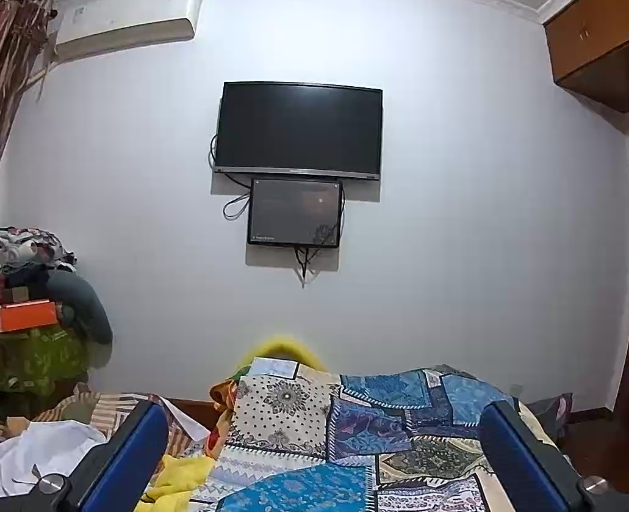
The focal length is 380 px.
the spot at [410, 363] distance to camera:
1.71 metres.
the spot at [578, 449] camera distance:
1.47 metres.
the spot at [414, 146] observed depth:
1.69 metres.
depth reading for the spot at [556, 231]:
1.72 metres.
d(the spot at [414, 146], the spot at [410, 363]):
1.04 metres.
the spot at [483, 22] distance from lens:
1.69 metres.
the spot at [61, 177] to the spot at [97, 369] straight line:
1.02 metres.
